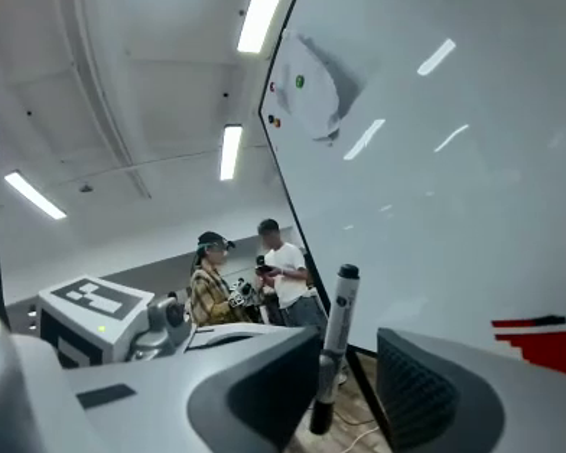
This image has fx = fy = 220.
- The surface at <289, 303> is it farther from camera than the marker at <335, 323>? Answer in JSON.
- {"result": true}
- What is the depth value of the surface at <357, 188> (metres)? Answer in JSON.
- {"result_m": 0.389}
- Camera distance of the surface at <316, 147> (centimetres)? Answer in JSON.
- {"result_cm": 49.0}
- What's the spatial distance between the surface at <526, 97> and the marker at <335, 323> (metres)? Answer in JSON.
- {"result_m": 0.257}
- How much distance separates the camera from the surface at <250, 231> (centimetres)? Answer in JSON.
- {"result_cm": 421.3}
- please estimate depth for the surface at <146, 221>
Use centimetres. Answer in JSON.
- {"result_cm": 364.1}
